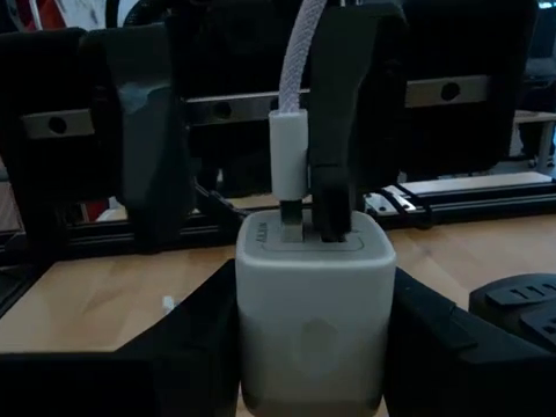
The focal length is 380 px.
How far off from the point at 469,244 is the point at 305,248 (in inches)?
15.93

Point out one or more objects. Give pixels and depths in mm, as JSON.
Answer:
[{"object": "white cube adapter", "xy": [313, 302], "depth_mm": 75}]

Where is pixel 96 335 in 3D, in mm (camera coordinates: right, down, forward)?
(-153, 107, 309)

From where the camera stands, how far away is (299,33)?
8.6cm

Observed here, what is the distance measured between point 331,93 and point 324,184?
23mm

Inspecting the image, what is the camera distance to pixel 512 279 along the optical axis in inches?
11.64

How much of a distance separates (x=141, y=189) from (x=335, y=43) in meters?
0.06

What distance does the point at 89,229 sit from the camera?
0.47m

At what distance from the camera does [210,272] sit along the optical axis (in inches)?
15.78

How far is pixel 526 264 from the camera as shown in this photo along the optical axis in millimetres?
378

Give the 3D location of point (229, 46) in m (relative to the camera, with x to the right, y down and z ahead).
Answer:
(-0.018, -0.060, 0.140)

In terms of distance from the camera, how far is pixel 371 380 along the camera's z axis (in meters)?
0.08

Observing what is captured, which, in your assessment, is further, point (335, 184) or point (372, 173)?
point (372, 173)

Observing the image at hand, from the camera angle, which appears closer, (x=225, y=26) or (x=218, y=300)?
(x=218, y=300)

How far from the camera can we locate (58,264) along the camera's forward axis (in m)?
0.43

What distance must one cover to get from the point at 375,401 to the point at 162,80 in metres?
0.10

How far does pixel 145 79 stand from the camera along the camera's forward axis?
0.10m

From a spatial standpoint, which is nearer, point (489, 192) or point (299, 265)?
point (299, 265)
